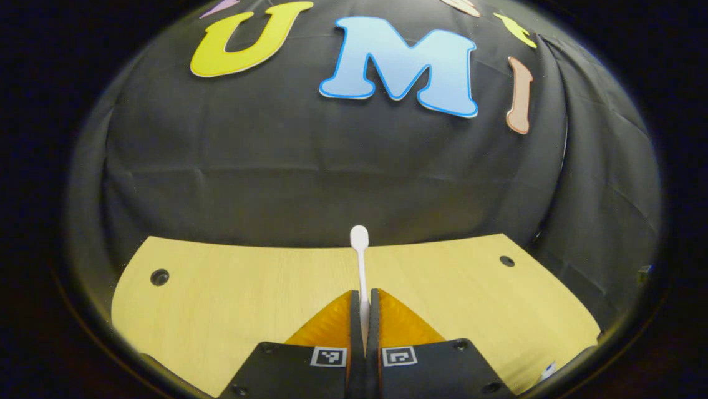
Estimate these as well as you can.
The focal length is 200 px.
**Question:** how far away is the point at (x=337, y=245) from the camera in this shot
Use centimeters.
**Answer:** 44.1 cm

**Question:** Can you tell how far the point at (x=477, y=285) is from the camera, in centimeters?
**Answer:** 35.8 cm

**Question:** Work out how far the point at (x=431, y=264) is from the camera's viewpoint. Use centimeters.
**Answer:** 43.0 cm

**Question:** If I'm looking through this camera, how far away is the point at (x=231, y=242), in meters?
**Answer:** 0.400 m

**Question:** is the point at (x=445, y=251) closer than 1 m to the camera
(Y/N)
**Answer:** Y

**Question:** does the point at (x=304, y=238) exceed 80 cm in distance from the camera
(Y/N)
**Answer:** N

